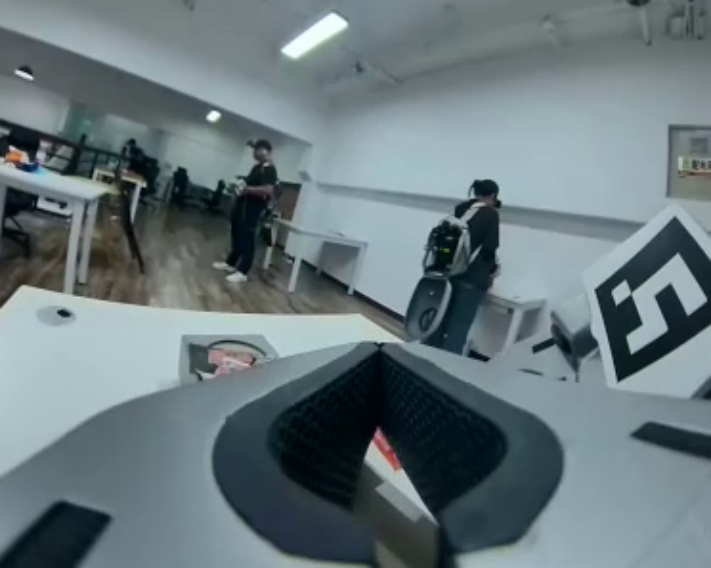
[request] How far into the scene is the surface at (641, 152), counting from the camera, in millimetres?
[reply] Roughly 1385 mm.
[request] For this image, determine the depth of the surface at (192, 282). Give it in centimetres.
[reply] About 270.6 cm.
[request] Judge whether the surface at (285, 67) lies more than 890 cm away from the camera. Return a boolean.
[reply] false
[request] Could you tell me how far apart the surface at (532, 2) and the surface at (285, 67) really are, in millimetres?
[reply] Somewhere around 3657 mm.
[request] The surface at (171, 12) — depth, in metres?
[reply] Roughly 2.453 m.
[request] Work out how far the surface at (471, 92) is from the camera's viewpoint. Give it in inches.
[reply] Approximately 95.5 in.
